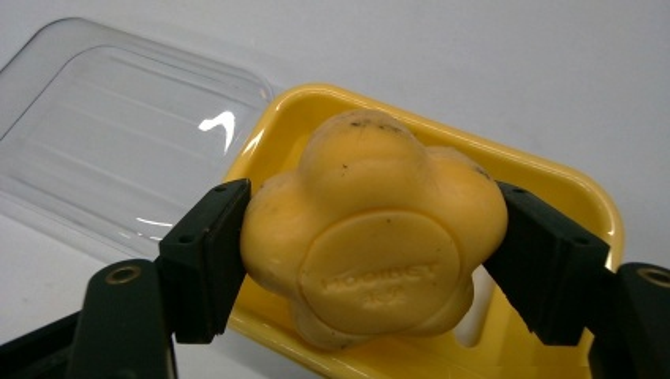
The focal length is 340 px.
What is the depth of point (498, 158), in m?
0.12
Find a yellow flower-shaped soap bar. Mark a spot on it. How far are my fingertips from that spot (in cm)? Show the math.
Where the fingertips would meet: at (361, 209), depth: about 11.2 cm
Yellow flower-shaped soap bar: at (375, 225), depth: about 6.6 cm
Ahead = object depth - fingertip depth = 6.6 - 11.2 = -4.6 cm
Right of the fingertips: about -0.1 cm
Down from the fingertips: about 0.0 cm
Total distance = sqrt(ahead^2 + right^2 + down^2) = sqrt((-4.6)^2 + (-0.1)^2 + 0.0^2) = 4.6 cm
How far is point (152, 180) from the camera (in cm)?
16.0
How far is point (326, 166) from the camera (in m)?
0.07
